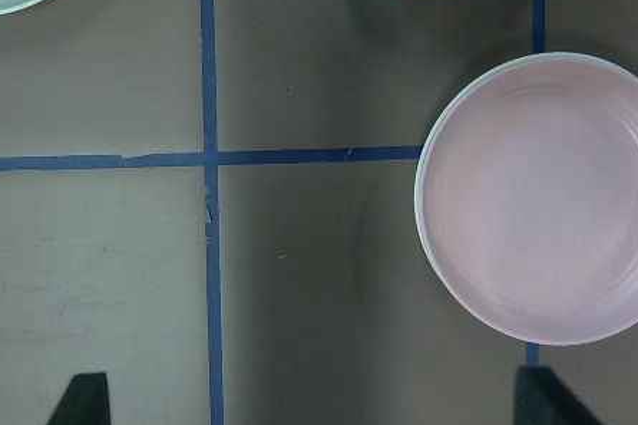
(1) Work out how far the gripper fingertips are from the plate near <559, 187>. Round it.
Solution: 40 cm
